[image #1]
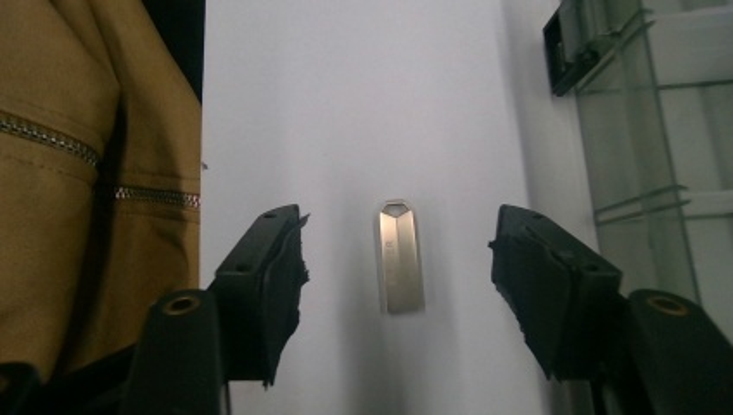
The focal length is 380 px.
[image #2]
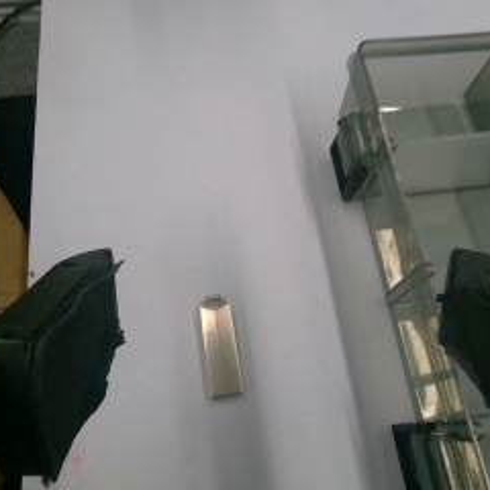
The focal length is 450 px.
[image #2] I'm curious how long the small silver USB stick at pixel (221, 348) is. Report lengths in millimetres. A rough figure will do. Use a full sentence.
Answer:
Along its longest axis, the small silver USB stick at pixel (221, 348) measures 36 millimetres.
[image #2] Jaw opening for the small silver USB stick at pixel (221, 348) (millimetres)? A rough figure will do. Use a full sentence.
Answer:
To grasp the small silver USB stick at pixel (221, 348), the gripper must open about 14 millimetres.
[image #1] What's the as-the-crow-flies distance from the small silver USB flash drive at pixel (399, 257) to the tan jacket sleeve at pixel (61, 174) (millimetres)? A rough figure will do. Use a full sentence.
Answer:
The actual distance between the small silver USB flash drive at pixel (399, 257) and the tan jacket sleeve at pixel (61, 174) is close to 131 millimetres.
